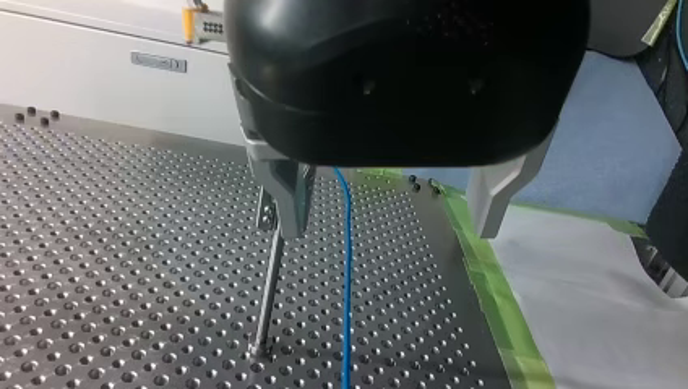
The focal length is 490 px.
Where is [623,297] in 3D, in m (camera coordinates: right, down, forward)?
(0.325, 0.104, 0.587)

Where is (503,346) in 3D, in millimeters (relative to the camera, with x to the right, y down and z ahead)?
(134, 118, 430)

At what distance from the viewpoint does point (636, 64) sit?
1090 mm

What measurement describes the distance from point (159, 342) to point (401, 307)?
0.206m

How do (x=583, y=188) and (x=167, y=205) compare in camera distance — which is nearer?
(x=167, y=205)

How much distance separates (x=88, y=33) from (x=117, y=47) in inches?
2.43

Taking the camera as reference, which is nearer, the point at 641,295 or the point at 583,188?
the point at 641,295

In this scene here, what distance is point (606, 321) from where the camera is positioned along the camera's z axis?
522 millimetres

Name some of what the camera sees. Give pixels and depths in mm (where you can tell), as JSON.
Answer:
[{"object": "blue cable", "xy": [346, 284]}, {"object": "pale label", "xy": [158, 62], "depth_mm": 1078}, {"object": "thin post", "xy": [268, 300], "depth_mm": 345}]

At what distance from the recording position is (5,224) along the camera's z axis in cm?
43.0

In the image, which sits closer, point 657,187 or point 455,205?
point 455,205

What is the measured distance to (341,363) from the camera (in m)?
0.369

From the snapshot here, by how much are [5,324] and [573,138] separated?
0.946 metres

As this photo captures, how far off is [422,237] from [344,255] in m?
0.117

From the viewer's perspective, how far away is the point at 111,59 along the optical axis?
3.500 feet

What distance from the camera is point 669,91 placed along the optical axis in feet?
3.314

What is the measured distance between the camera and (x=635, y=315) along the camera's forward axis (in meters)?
0.556

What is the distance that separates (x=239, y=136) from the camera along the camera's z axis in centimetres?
116.8
